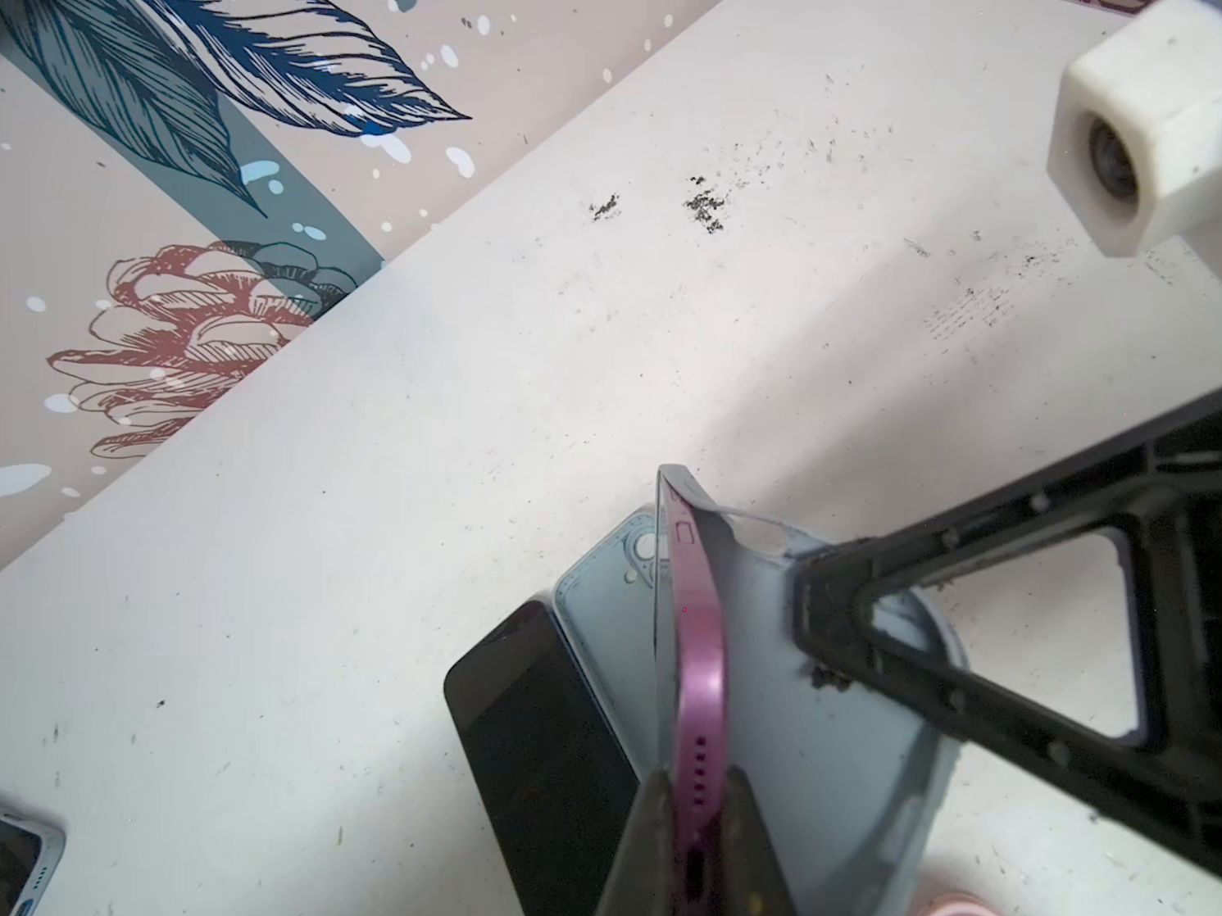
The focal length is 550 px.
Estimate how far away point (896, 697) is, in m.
0.10
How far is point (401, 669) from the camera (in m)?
0.33
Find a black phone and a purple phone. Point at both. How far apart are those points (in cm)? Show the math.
Black phone: at (549, 766), depth ≈ 27.1 cm
Purple phone: at (697, 605), depth ≈ 8.8 cm
Gap in the image plane ≈ 13.3 cm
Depth gap = 27.1 − 8.8 = 18.3 cm
Total distance = √(gap in the image plane² + depth gap²) = √(13.3² + 18.3²) = 22.6 cm
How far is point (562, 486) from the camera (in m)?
0.35
